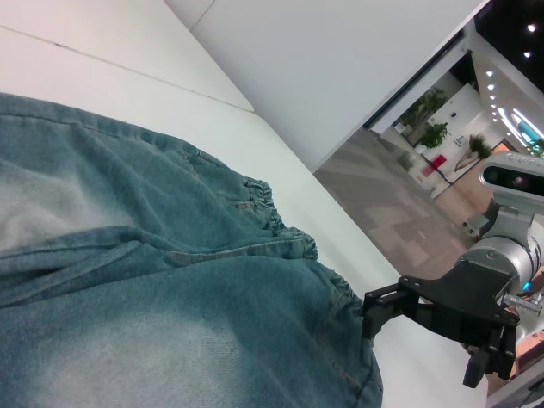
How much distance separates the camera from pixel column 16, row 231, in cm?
Measured from the camera, pixel column 16, row 231 is 28.7 cm away.
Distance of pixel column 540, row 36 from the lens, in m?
Relative to the camera, pixel column 540, row 36 sits at a depth of 4.266 m.
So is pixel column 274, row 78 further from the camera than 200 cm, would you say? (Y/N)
N.
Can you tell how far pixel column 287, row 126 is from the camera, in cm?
The distance from the camera to pixel column 287, row 126 is 96.0 cm.
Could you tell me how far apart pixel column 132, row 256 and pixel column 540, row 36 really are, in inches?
The real-world distance between pixel column 132, row 256 and pixel column 540, row 36 is approximately 186.6 in.
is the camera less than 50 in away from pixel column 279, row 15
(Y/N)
Y.
